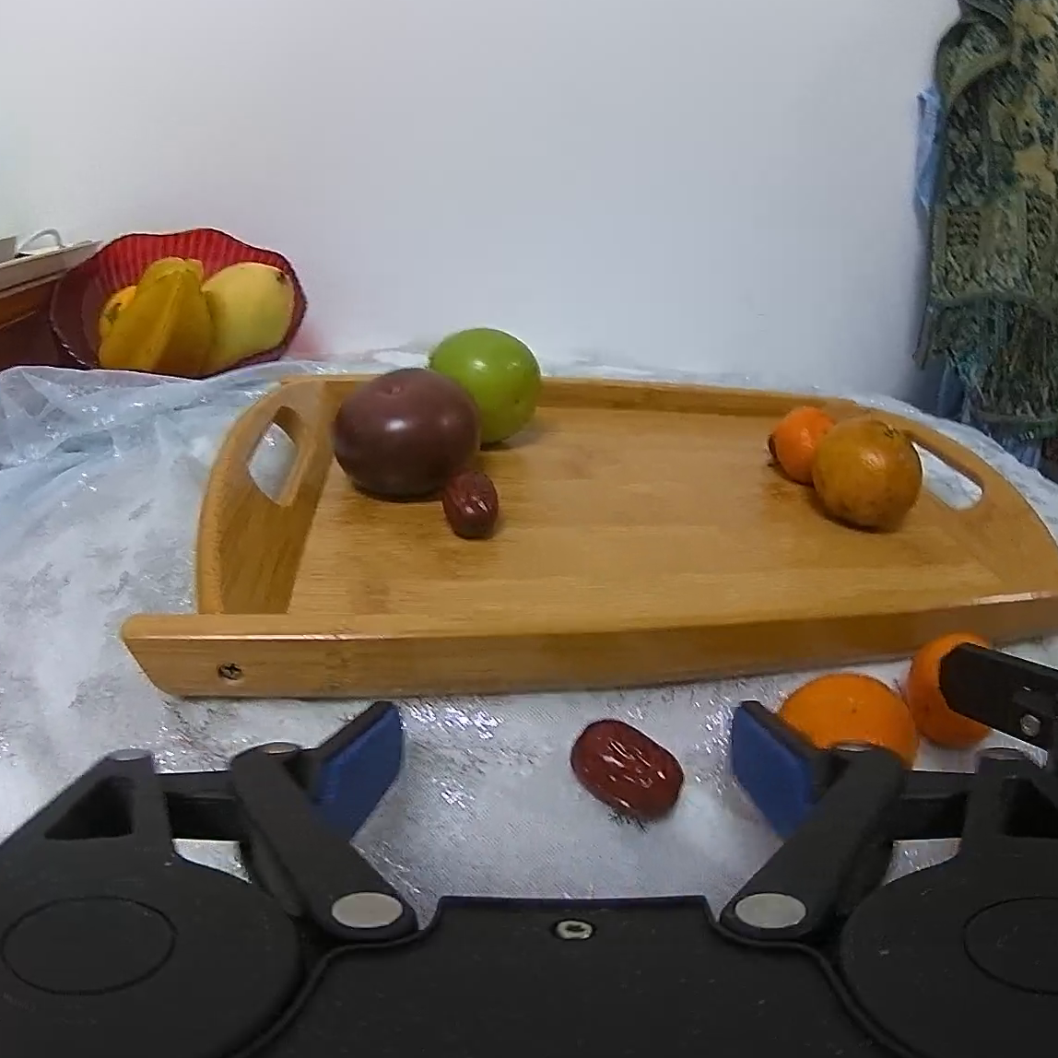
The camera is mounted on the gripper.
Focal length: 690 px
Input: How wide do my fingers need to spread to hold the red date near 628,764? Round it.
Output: 2 centimeters
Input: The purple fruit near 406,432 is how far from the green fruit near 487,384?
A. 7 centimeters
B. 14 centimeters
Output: A. 7 centimeters
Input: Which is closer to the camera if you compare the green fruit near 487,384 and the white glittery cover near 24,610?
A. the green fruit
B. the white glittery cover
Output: B. the white glittery cover
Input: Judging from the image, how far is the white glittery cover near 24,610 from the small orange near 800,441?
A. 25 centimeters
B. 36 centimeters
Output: B. 36 centimeters
